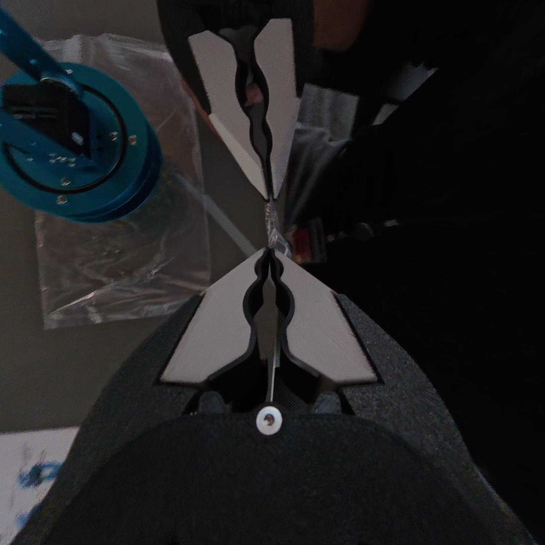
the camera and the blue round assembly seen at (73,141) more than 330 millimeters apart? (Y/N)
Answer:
N.
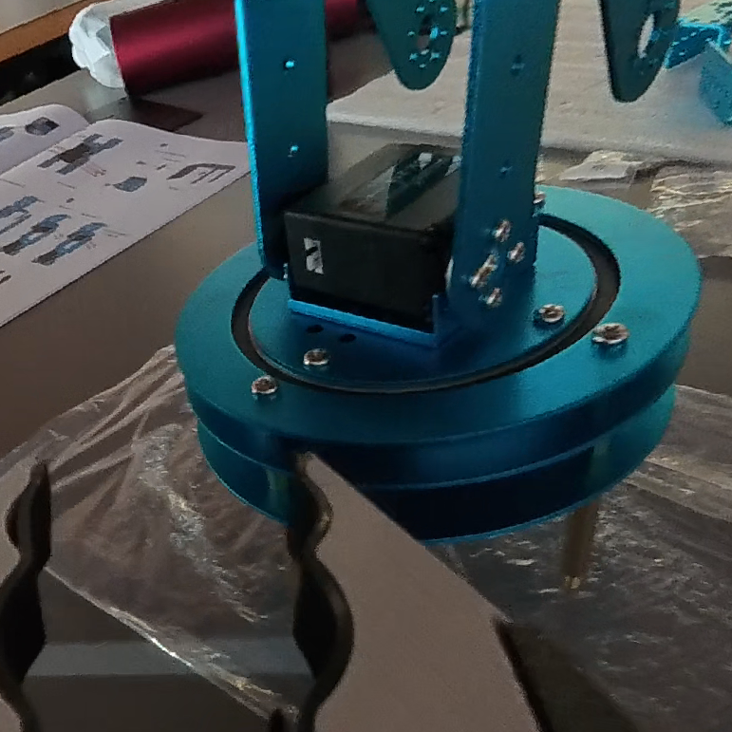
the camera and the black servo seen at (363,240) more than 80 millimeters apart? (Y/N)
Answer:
Y.
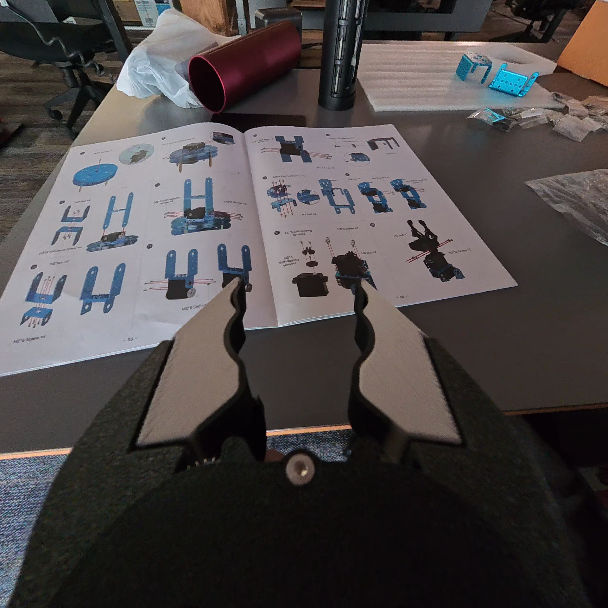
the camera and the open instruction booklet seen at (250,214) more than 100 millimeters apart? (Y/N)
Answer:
Y.
